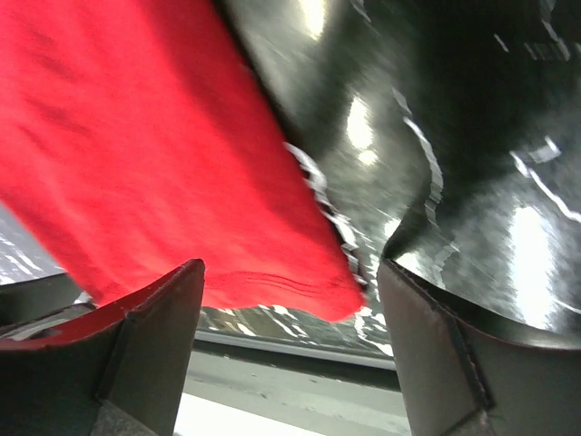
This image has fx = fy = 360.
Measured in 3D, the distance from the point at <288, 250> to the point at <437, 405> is 88 millimetres.
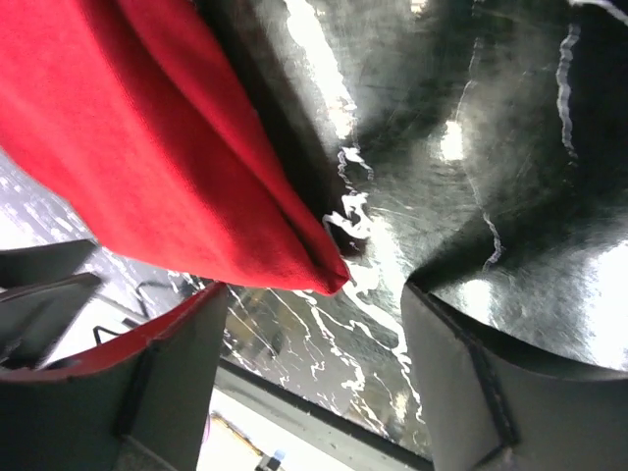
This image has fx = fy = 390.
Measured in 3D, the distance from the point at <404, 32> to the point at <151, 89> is 73 millimetres.
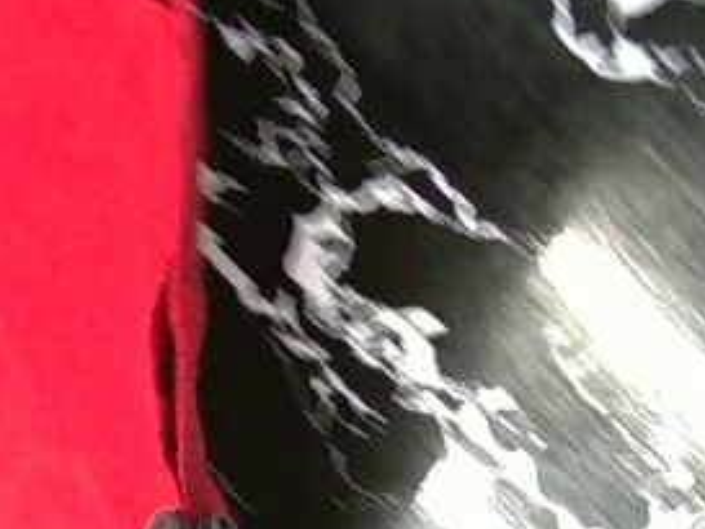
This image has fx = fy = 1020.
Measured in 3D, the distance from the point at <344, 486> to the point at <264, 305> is 58 millimetres.
